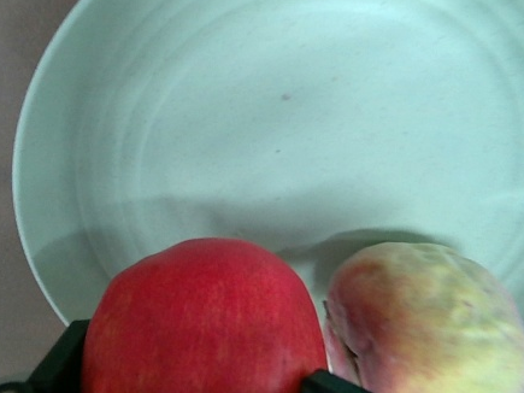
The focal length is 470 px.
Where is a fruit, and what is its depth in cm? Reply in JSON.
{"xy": [204, 340], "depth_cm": 11.9}
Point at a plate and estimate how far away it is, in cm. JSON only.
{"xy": [335, 65], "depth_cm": 16.4}
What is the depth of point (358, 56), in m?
0.163
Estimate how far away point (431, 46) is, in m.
0.161
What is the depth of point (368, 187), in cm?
18.7
